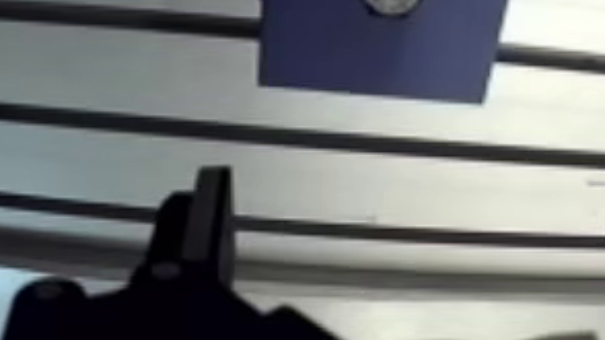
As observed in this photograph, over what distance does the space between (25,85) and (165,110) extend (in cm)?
6.2

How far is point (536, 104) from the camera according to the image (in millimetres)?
338

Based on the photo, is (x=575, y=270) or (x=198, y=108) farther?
(x=575, y=270)

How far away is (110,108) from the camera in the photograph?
0.33 meters

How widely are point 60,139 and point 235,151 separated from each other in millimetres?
79

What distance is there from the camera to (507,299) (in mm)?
394

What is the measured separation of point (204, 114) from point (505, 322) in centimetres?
19.4

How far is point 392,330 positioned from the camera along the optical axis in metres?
0.41

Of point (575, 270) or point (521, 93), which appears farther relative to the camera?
point (575, 270)

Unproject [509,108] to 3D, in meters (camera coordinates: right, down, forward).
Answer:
(0.091, -0.026, 0.339)

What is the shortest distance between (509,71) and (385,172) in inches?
2.83

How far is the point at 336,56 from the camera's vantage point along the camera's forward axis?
244mm

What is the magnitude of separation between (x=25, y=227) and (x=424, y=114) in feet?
0.66

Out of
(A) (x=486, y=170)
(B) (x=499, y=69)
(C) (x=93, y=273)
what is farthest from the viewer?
(C) (x=93, y=273)

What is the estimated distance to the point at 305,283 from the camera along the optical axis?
39.1 centimetres

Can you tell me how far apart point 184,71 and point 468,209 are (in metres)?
0.15

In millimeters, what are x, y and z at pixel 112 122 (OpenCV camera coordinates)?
(-84, -20, 342)

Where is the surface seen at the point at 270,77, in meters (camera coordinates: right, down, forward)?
(-0.010, -0.029, 0.247)

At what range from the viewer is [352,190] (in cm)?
36.2

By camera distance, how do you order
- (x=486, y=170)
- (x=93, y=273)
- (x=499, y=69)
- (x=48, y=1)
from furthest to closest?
(x=93, y=273)
(x=486, y=170)
(x=499, y=69)
(x=48, y=1)

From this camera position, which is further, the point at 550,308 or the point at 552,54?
the point at 550,308

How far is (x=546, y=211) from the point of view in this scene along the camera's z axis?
1.224ft

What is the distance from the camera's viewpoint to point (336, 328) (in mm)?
404
